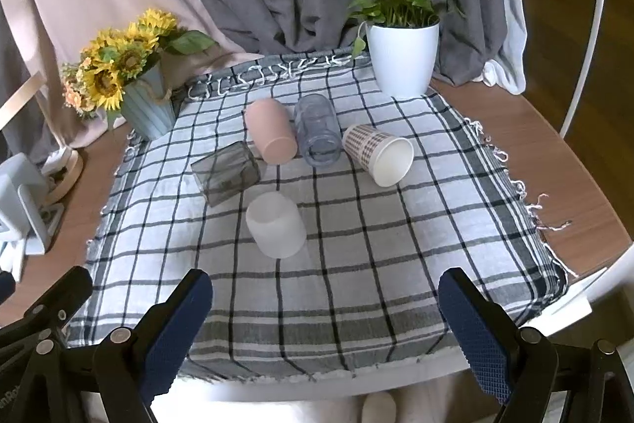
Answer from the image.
**Camera-relative depth: does the sunflower pot @ (x=146, y=107) move closer or farther to get to the checked cloth @ (x=351, y=304)?**
Closer.

**Given a 3 cm finger opening, is the white cup @ (x=384, y=154) narrow enough? (yes/no)**
No.

**Is the width of the pink cup @ (x=266, y=118) shorter than 3 cm? (yes/no)**
No.

**When the pink cup @ (x=266, y=118) is moved to the sunflower pot @ (x=146, y=107), does it go right or left in the photo?**
Left.

**In this wrist-camera shot, is the white cup @ (x=384, y=154) to the right or the left of the pink cup @ (x=266, y=118)?**
Right.

**With the white plant pot @ (x=401, y=53) as the destination, does the checked cloth @ (x=351, y=304) travel closer to the camera or farther from the camera?**
Farther.

**Determine if the sunflower pot @ (x=146, y=107) sits right or left of the checked cloth @ (x=351, y=304) in the picture.**
Left.

**If the robot picked up the white plant pot @ (x=401, y=53), which way would it have to carry it in the image to reach the white cup @ (x=384, y=154), down or up?**
Down.

